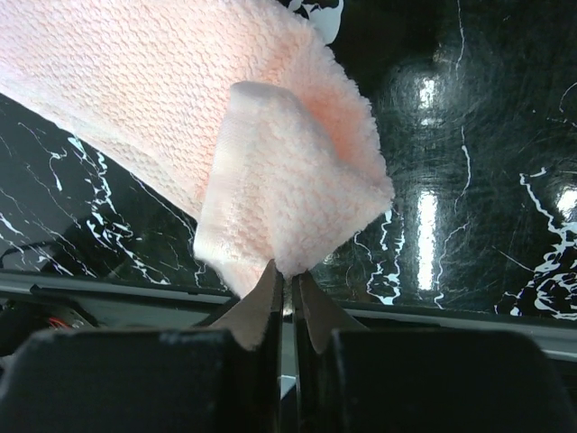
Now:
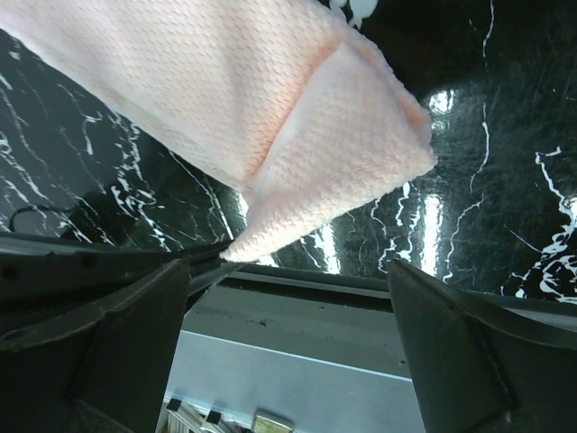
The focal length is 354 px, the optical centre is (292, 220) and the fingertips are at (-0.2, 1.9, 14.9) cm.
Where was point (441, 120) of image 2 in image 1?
[417, 145]
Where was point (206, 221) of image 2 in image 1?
[187, 251]
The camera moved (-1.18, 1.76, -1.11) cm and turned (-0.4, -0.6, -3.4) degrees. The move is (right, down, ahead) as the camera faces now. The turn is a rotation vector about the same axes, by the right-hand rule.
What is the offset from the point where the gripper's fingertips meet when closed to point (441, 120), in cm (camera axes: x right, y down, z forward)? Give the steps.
In image 1: (417, 145)
Lens distortion: small
With the camera's turn undone = (417, 145) rotated by (0.4, 0.6, 3.4) degrees = (426, 150)
Shift in y = 150 − 120 = 30 px
Pixels from centre = 150 − 220 = -70 px
Depth = (focal length × move down − pixels from centre × move ahead) ÷ shift = (354 × 1.76 − (-70) × (-1.11)) ÷ 30 = (623.04 − 77.7) ÷ 30 = 545.34 ÷ 30 = 18.2 cm
Right of the camera = (x − centre x) × depth ÷ focal length = (441 − 292) × 18.2 ÷ 354 = 7.7 cm
Down from the camera = (y − centre y) × depth ÷ focal length = (120 − 220) × 18.2 ÷ 354 = -5.1 cm
From the fingertips = (right, down, depth) − fingertips = (7.7, -5.1, 18.2) − (-0.2, 1.9, 14.9) = (7.9, -7.0, 3.3) cm
Between the fingers? no
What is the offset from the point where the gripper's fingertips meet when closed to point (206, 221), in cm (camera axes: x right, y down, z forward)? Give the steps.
In image 1: (187, 251)
Lens distortion: small
With the camera's turn undone = (187, 251) rotated by (0.4, 0.6, 3.4) degrees = (190, 242)
Shift in y = 242 − 221 = 21 px
Pixels from centre = 242 − 220 = 22 px
Depth = (focal length × move down − pixels from centre × move ahead) ÷ shift = (354 × 1.76 − 22 × (-1.11)) ÷ 21 = (623.04 − (-24.42)) ÷ 21 = 647.46 ÷ 21 = 30.8 cm
Right of the camera = (x − centre x) × depth ÷ focal length = (206 − 292) × 30.8 ÷ 354 = -7.5 cm
Down from the camera = (y − centre y) × depth ÷ focal length = (221 − 220) × 30.8 ÷ 354 = 0.1 cm
From the fingertips = (right, down, depth) − fingertips = (-7.5, 0.1, 30.8) − (-0.2, 1.9, 14.9) = (-7.3, -1.8, 15.9) cm
Between the fingers? no
